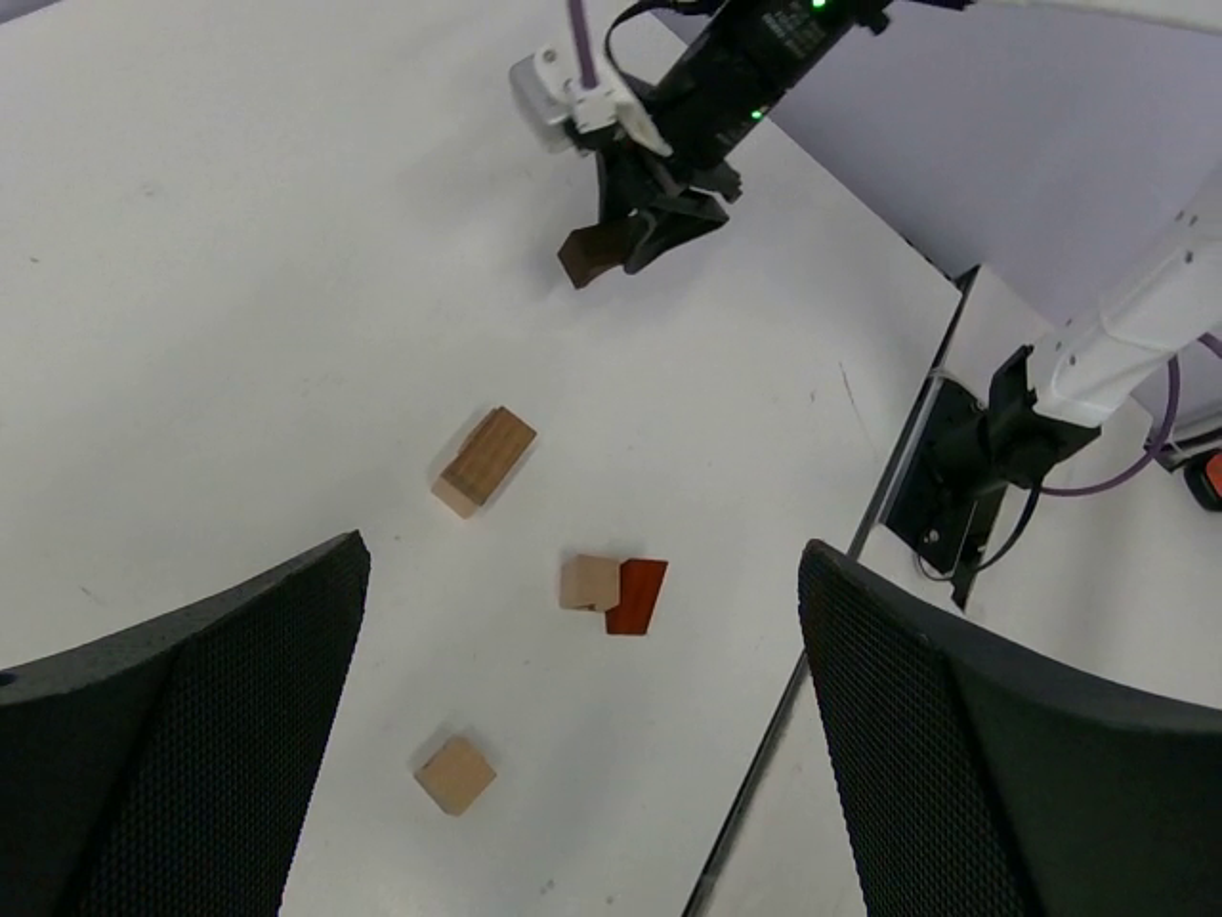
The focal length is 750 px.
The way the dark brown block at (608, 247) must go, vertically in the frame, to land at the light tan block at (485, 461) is down.
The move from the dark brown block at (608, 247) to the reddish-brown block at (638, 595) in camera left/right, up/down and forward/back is 2 centimeters right, 23 centimeters down and 1 centimeter back.
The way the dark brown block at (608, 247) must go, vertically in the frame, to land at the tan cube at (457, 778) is down.
